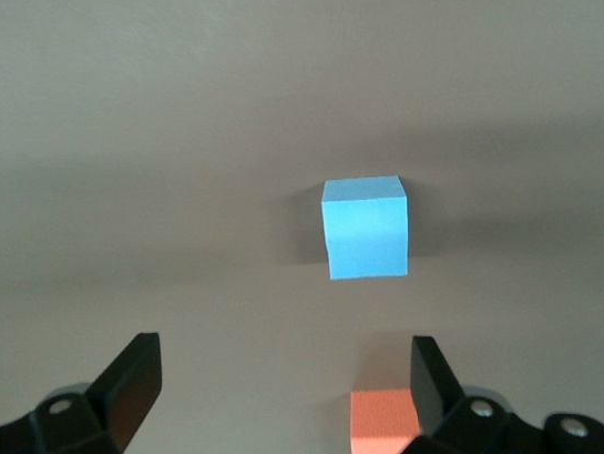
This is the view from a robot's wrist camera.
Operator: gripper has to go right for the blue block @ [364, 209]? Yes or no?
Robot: Yes
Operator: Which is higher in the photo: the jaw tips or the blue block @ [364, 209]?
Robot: The blue block @ [364, 209]
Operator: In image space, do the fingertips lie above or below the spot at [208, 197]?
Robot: Below
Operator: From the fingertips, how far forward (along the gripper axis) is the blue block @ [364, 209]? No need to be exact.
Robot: About 5 in
